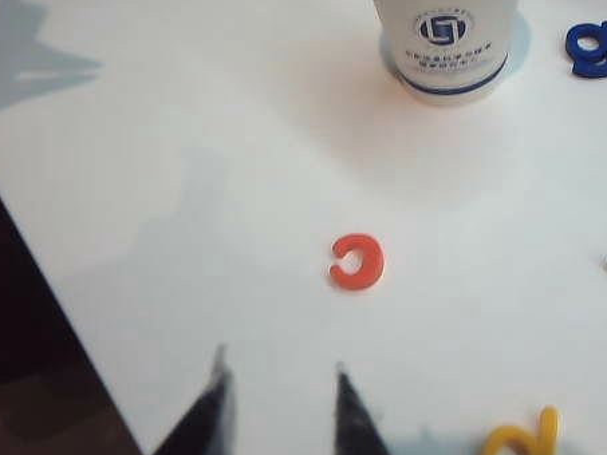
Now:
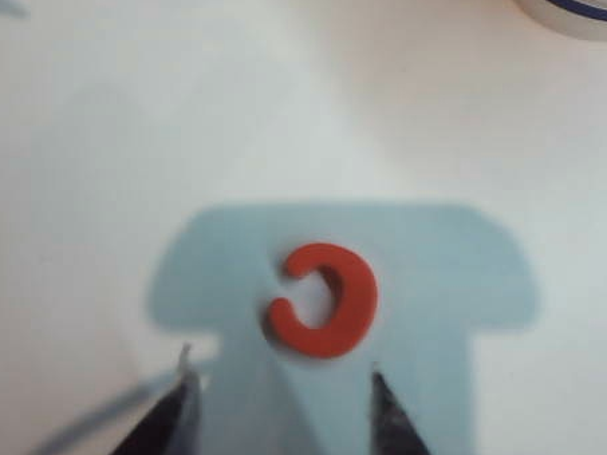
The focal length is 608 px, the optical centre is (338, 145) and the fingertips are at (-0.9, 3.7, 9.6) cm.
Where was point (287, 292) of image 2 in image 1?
[336, 262]
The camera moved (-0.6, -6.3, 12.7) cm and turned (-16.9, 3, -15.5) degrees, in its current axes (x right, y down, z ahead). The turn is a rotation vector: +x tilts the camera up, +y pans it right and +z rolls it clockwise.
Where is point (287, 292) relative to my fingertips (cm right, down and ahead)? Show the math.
Same point in image 1: (336, 262)
Lens distortion: small
Without the rotation = (336, 262) rotated by (16.9, -3, 15.5) degrees = (298, 74)
Disparity in y = 74 − 292 = -218 px
Pixels from centre = 74 − 145 = -71 px
Depth = (focal length × move down − pixels from centre × move ahead) ÷ disparity = (608 × (-6.3) − (-71) × 12.7) ÷ (-218) = (-3830.4 − (-901.7)) ÷ (-218) = -2928.7 ÷ (-218) = 13.4 cm
Right of the camera = (x − centre x) × depth ÷ focal length = (287 − 338) × 13.4 ÷ 608 = -1.1 cm
Down from the camera = (y − centre y) × depth ÷ focal length = (292 − 145) × 13.4 ÷ 608 = 3.2 cm
From the fingertips = (right, down, depth) − fingertips = (-1.1, 3.2, 13.4) − (-0.9, 3.7, 9.6) = (-0.2, -0.5, 3.8) cm
Would the fingertips close on that exact spot? no
